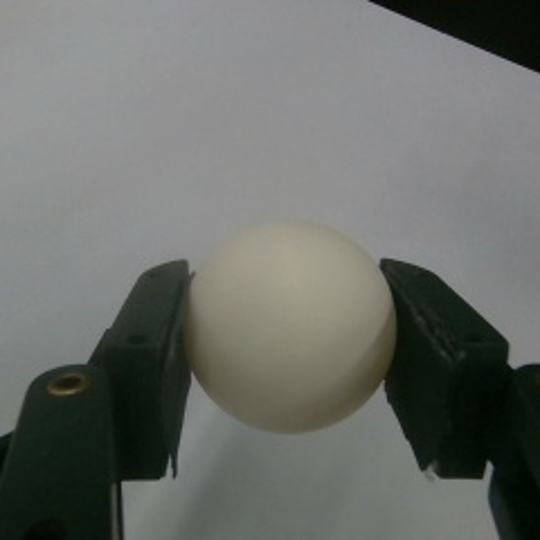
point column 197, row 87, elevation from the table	0 inches
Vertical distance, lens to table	6 inches
